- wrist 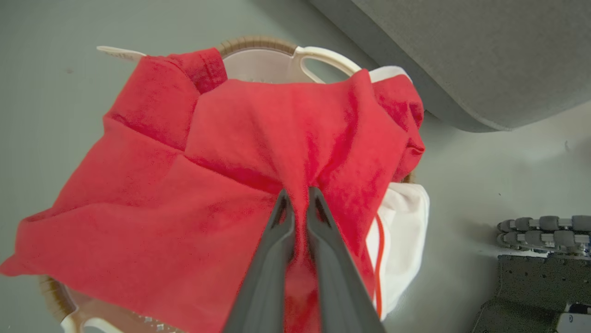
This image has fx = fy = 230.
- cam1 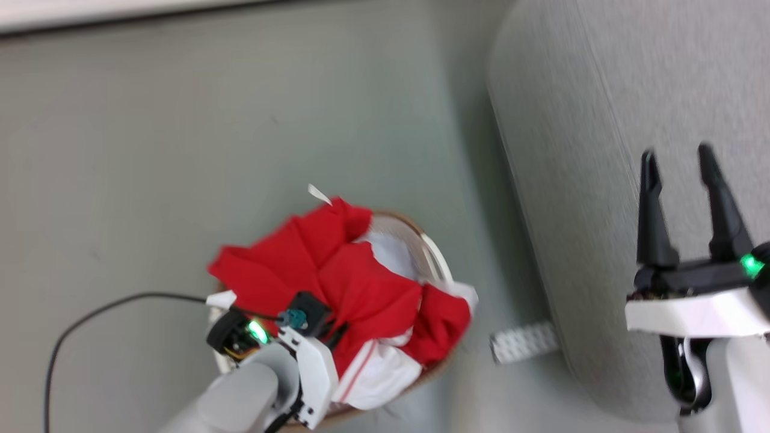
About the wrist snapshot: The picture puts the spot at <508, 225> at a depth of 37.8 centimeters.
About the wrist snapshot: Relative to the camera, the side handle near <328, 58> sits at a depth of 19.0 centimeters.
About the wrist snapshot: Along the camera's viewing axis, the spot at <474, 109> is 30.4 centimeters out.
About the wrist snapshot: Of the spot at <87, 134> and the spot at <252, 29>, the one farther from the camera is the spot at <252, 29>.
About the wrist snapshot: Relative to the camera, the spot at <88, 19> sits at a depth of 35.5 centimeters.
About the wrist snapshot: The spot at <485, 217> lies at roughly 41.0 centimeters from the camera.
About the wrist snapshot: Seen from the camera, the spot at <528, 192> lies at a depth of 44.2 centimeters.
